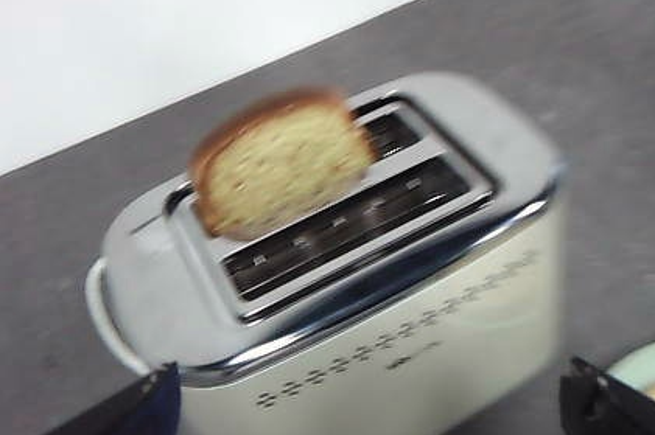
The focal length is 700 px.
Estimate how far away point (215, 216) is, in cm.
39.7
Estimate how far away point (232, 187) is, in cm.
38.8
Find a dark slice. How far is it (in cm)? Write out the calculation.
Pixel: (280, 160)
Endpoints: (197, 199), (355, 122)
Span in pixels = √((355 − 197)² + (199 − 122)²) = 176 px
Physical span ≈ 9.8 cm
Distance from the camera = focal length × physical span ÷ span in pixels = 700 × 9.8 ÷ 176 = 39.0 cm
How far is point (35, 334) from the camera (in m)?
0.617
